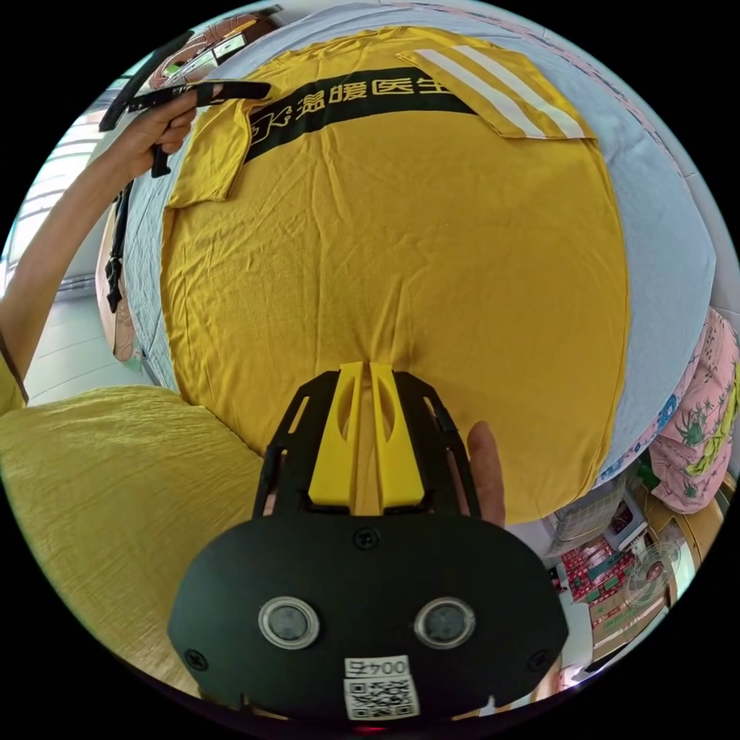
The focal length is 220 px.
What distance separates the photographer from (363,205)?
6.07 inches

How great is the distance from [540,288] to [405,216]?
12.8 cm

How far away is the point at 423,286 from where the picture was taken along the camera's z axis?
6.41 inches

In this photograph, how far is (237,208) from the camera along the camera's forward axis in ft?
0.59

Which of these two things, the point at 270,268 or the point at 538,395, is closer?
the point at 538,395

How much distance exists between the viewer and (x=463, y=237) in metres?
0.14

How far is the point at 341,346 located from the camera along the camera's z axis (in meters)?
0.19

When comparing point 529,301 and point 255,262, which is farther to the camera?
point 255,262

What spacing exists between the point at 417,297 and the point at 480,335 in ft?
0.20

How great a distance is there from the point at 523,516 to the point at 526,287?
10.51 inches

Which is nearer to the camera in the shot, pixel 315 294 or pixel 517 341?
pixel 517 341

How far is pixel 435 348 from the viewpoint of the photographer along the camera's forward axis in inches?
6.89

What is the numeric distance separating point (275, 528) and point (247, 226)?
27.4cm

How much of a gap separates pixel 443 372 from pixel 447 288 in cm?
7.0

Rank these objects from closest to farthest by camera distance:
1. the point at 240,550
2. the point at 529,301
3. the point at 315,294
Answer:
1. the point at 240,550
2. the point at 529,301
3. the point at 315,294

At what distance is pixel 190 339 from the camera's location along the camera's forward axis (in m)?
0.25

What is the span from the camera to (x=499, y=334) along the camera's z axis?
158 millimetres

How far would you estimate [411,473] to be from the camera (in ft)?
0.22

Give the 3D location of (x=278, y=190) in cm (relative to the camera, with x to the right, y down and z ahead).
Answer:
(-9.8, -19.4, 16.4)

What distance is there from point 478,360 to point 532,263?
0.10 m

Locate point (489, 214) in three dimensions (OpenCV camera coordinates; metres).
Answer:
(0.097, -0.131, 0.131)

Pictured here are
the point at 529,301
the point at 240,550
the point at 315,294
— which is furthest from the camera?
the point at 315,294

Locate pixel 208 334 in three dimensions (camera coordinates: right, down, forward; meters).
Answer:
(-0.217, -0.055, 0.235)
